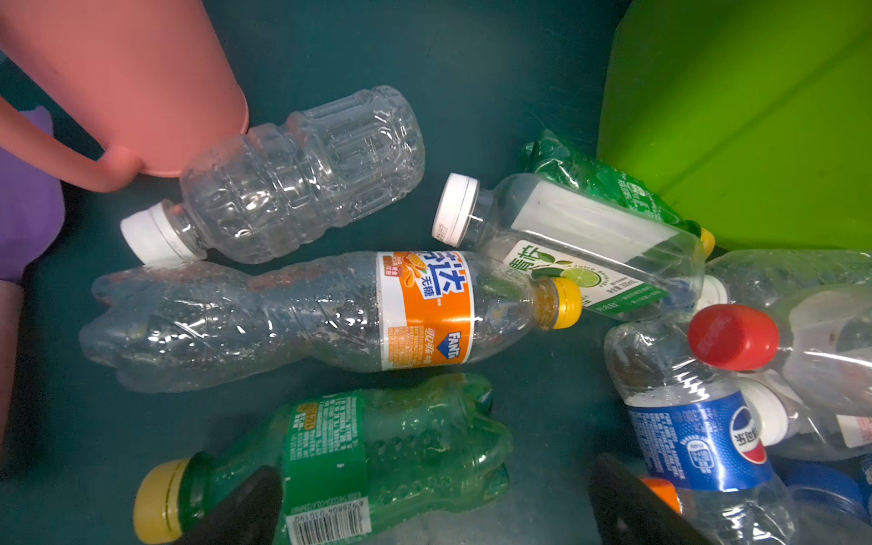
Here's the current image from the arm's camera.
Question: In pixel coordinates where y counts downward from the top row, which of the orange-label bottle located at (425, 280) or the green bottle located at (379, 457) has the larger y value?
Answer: The green bottle.

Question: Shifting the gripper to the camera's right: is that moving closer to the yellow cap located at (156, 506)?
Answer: No.

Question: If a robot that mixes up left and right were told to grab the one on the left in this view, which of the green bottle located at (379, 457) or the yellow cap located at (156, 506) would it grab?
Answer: The green bottle.

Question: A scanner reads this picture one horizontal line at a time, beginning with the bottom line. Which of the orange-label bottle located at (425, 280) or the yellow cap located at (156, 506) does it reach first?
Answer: The yellow cap.

